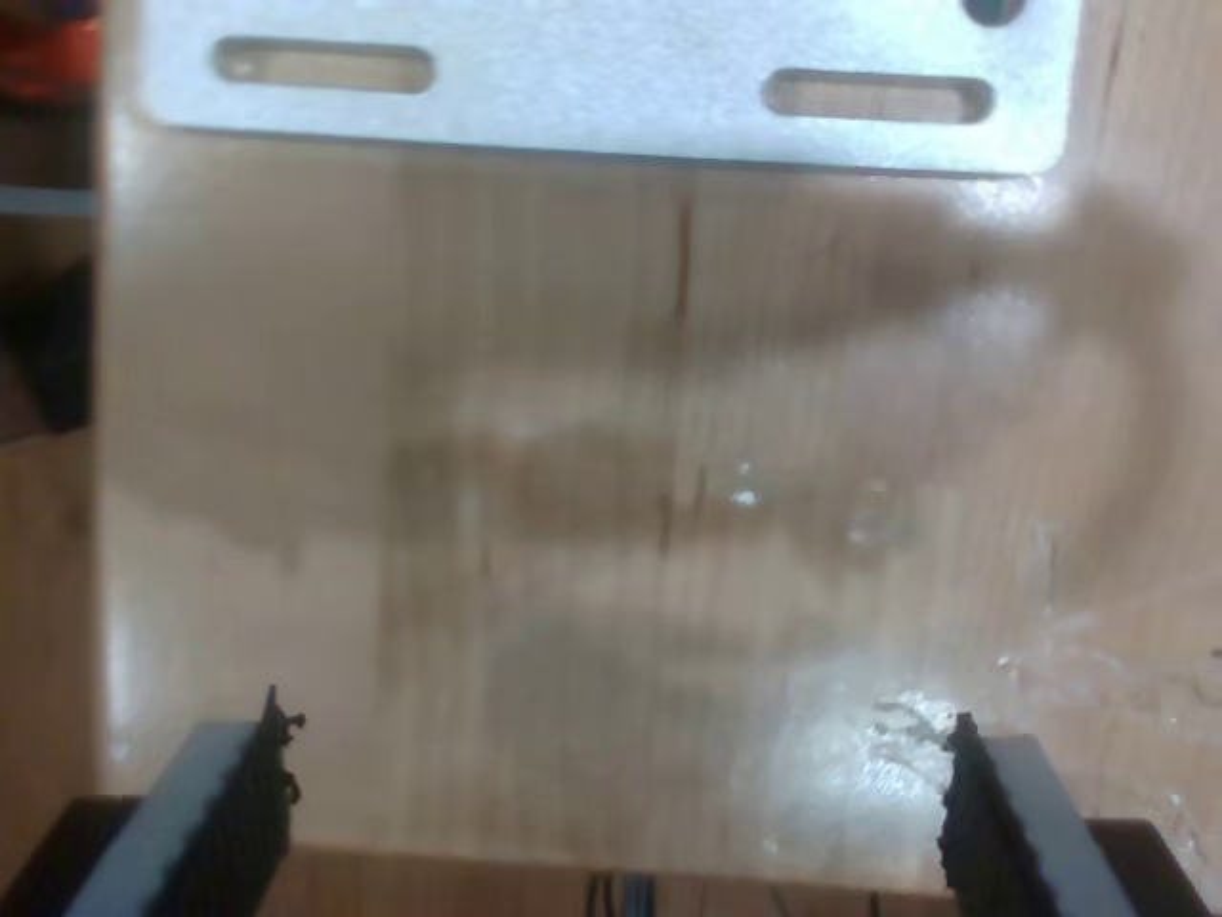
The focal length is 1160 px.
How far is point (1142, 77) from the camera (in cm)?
15.9
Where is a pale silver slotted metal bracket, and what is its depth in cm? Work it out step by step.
Pixel: (590, 77)
Edges: (134, 88), (1070, 88)
Apparent size = 1070 - 134 = 936 px
Real size ≈ 12.5 cm
Distance from the camera = focal length · real size / apparent size = 1160 · 12.5 / 936 = 15.5 cm
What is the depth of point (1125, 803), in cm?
18.3
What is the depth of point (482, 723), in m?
0.183
